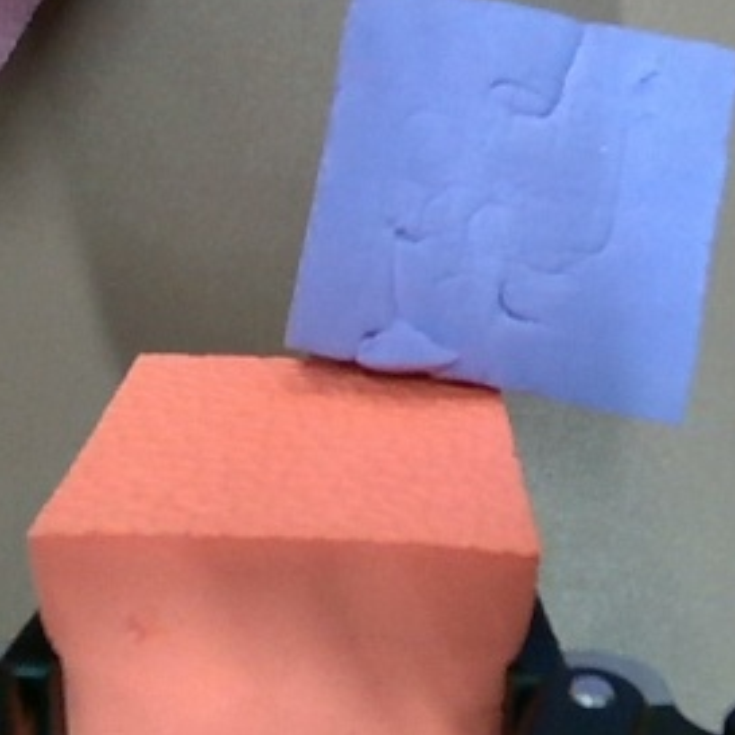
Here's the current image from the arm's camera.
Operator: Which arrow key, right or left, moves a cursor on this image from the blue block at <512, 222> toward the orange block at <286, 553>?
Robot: Left
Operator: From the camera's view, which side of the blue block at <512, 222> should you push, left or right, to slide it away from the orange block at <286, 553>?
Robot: Left
